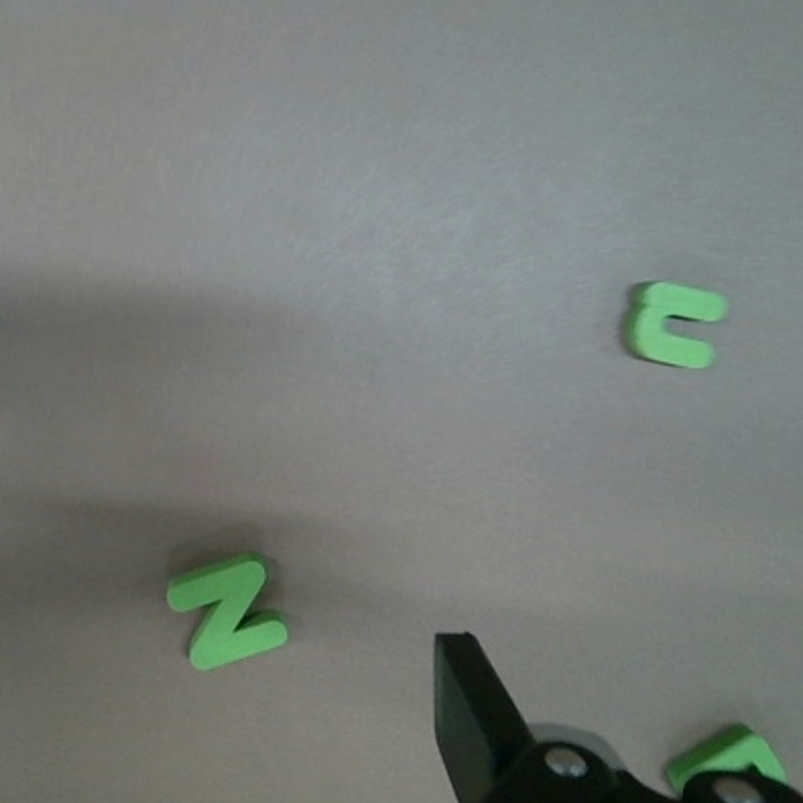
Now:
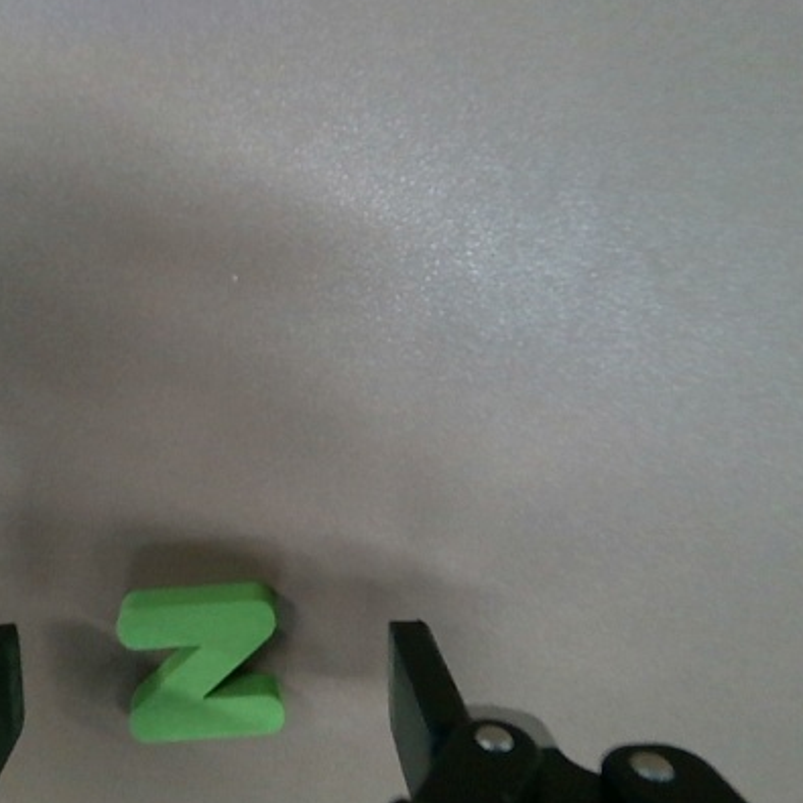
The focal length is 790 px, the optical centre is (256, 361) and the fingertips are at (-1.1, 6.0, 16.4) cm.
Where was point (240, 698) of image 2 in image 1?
[256, 627]
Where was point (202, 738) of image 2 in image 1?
[238, 658]
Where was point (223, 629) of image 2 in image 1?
[235, 585]
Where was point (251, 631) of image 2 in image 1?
[250, 582]
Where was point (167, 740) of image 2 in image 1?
[217, 666]
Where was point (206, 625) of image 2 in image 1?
[224, 584]
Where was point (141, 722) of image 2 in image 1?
[198, 658]
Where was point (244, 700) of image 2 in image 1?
[259, 627]
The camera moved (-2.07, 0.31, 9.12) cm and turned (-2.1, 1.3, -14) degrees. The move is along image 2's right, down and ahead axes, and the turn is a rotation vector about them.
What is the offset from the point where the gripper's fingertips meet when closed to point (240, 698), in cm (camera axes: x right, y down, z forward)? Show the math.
Same point in image 1: (256, 627)
Lens distortion: small
Corrected for the turn = (256, 627) rotated by (2.1, -1.3, 14) degrees = (178, 586)
Parallax in y = 586 - 698 = -112 px
Pixels from centre = 586 - 361 = 225 px
Depth = (focal length × move down - pixels from centre × move ahead) / parallax = (790 × 0.31 - 225 × 9.12) / (-112) = (244.9 - 2052) / (-112) = -1807.1 / (-112) = 16.1 cm
Right of the camera = (x - centre x) × depth / focal length = (240 - 256) × 16.1 / 790 = -0.3 cm
Down from the camera = (y - centre y) × depth / focal length = (698 - 361) × 16.1 / 790 = 6.9 cm
Offset = (right, down, depth) - fingertips = (-0.3, 6.9, 16.1) - (-1.1, 6.0, 16.4) = (0.8, 0.9, -0.3) cm
Would closing now pinch that exact spot? yes
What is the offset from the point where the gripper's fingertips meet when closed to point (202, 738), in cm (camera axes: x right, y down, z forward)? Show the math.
Same point in image 1: (238, 658)
Lens distortion: small
Corrected for the turn = (238, 658) rotated by (2.1, -1.3, 14) degrees = (154, 611)
Parallax in y = 611 - 738 = -127 px
Pixels from centre = 611 - 361 = 250 px
Depth = (focal length × move down - pixels from centre × move ahead) / parallax = (790 × 0.31 - 250 × 9.12) / (-127) = (244.9 - 2280) / (-127) = -2035.1 / (-127) = 16.0 cm
Right of the camera = (x - centre x) × depth / focal length = (202 - 256) × 16.0 / 790 = -1.1 cm
Down from the camera = (y - centre y) × depth / focal length = (738 - 361) × 16.0 / 790 = 7.6 cm
Offset = (right, down, depth) - fingertips = (-1.1, 7.6, 16.0) - (-1.1, 6.0, 16.4) = (0.0, 1.6, -0.4) cm
Would closing now pinch that exact spot? maybe
